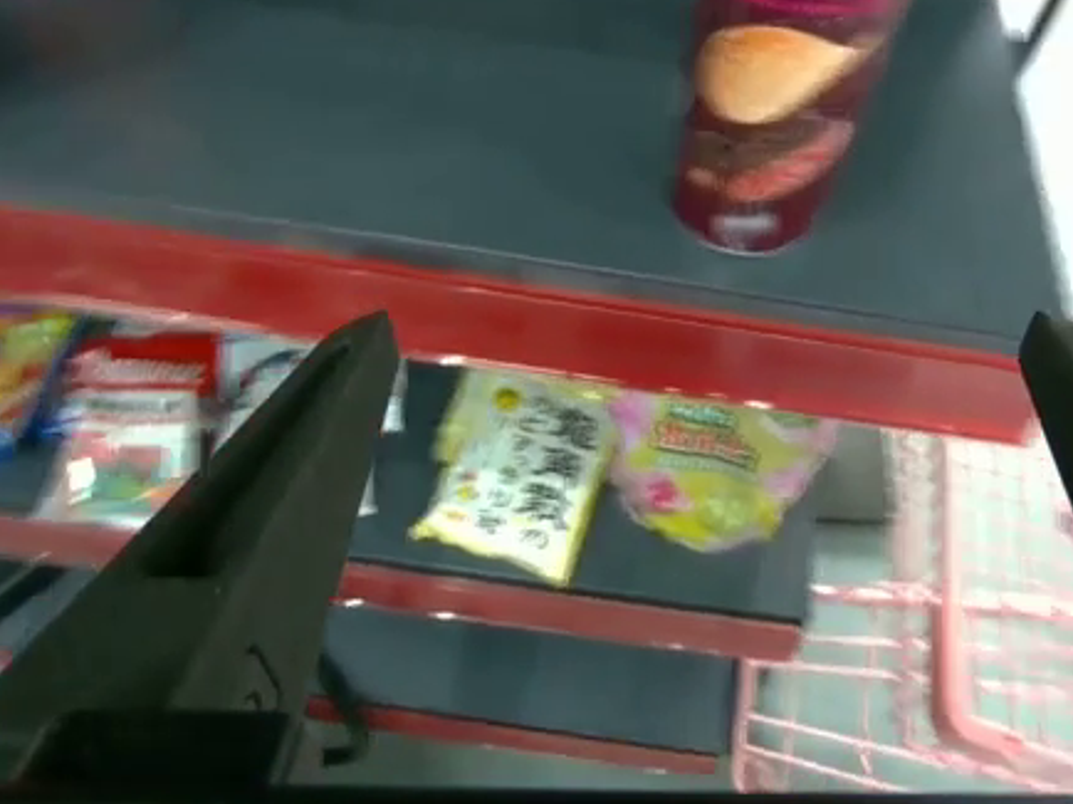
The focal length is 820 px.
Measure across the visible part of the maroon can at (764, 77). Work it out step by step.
Real span ~ 5.7 cm
Edge pixels: (692, 66), (866, 93)
Span in the image = sqrt((866 - 692)**2 + (93 - 66)**2) = 176 px
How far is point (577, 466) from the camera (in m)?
0.707
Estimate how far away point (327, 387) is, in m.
0.101
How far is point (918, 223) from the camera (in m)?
0.341
